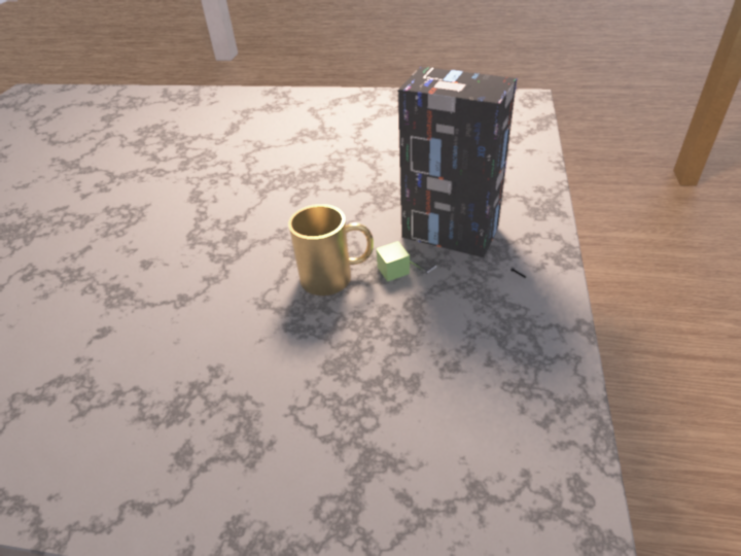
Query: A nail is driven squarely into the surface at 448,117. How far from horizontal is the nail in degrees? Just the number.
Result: 0
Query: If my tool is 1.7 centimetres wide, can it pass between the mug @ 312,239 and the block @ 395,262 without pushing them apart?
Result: No
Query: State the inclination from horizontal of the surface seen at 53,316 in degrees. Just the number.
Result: 0
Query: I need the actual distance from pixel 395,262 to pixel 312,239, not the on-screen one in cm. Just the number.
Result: 13.0
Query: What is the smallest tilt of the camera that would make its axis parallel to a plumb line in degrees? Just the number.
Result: 48
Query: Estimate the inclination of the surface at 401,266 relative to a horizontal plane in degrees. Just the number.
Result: 90
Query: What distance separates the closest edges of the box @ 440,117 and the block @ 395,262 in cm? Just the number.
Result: 5.0
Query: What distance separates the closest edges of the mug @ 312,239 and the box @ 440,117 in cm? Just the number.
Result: 8.4
